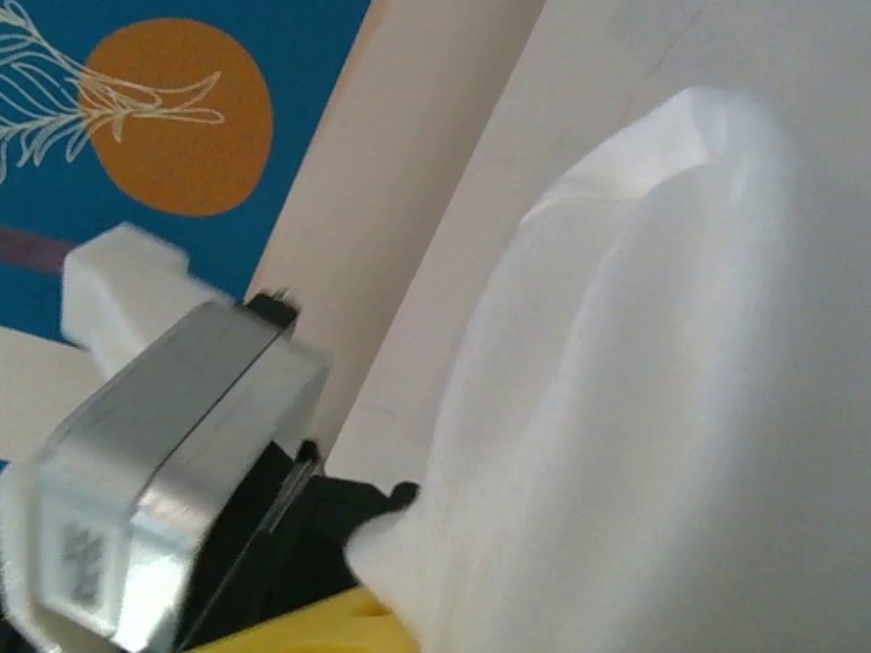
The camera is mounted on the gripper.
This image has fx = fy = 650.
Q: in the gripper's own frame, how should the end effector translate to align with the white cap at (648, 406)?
1.9 cm right and 3.9 cm up, roughly.
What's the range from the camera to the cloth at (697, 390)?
It's roughly 6.4 cm from the lens.
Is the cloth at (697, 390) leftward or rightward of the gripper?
I'd say right.
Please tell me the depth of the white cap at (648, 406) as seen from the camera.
Roughly 6.6 cm from the viewpoint.
